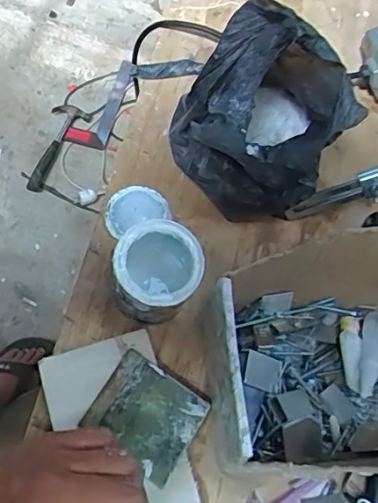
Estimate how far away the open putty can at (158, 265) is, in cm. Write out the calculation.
Edge pixels: (157, 219), (157, 323)
Actual size ≈ 9.0 cm
Size in the image = 323 - 219 = 104 px
Focal length ≈ 530 px
Distance = focal length * actual size / size in the image = 530 * 9.0 / 104 = 45.9 cm
